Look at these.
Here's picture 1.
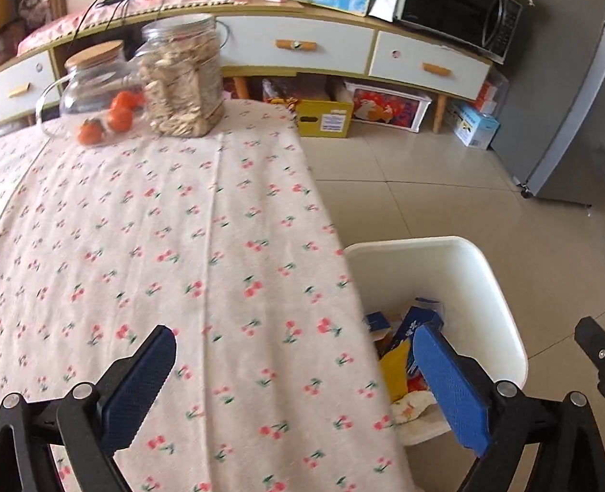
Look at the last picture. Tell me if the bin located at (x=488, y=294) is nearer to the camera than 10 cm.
no
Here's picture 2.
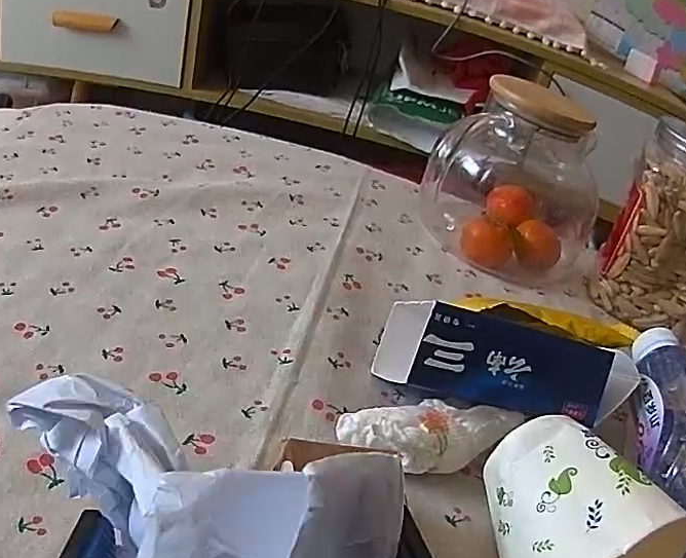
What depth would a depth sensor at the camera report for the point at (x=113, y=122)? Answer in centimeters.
approximately 52.2 cm
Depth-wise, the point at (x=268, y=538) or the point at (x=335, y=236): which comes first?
the point at (x=268, y=538)
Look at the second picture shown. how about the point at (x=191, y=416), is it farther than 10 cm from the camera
yes
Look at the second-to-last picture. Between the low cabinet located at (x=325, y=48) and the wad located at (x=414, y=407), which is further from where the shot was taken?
the low cabinet
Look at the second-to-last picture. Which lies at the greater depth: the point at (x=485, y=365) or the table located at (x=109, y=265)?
the point at (x=485, y=365)
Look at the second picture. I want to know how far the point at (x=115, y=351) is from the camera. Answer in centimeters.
approximately 29.9 cm
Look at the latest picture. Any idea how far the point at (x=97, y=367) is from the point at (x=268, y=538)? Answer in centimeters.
approximately 22.5 cm
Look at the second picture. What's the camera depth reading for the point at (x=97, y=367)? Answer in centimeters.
approximately 28.8 cm
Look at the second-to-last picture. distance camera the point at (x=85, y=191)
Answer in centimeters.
approximately 27.2 cm
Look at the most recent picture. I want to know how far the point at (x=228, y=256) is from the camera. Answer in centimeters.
approximately 38.8 cm
